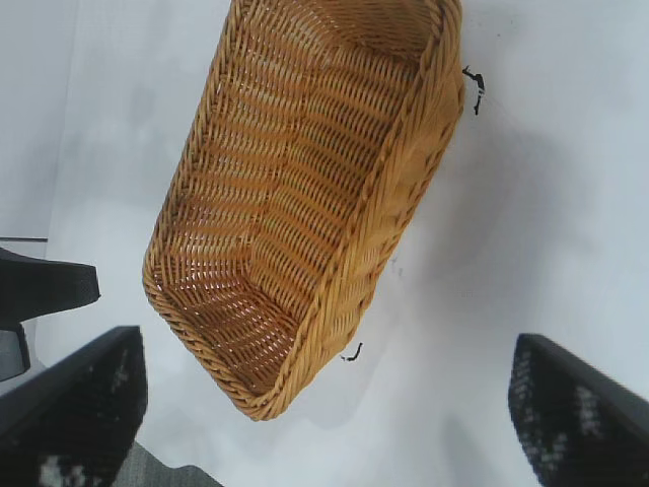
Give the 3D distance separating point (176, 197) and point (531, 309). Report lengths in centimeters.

Around 25.7 centimeters.

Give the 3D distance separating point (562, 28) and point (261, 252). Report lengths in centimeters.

Around 27.3 centimeters.

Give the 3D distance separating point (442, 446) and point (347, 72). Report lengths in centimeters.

Around 27.4 centimeters.

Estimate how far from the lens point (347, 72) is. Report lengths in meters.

Around 0.399 meters.

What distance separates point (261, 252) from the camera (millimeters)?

Around 443 millimeters.

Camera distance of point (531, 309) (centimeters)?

Around 30.6 centimeters.

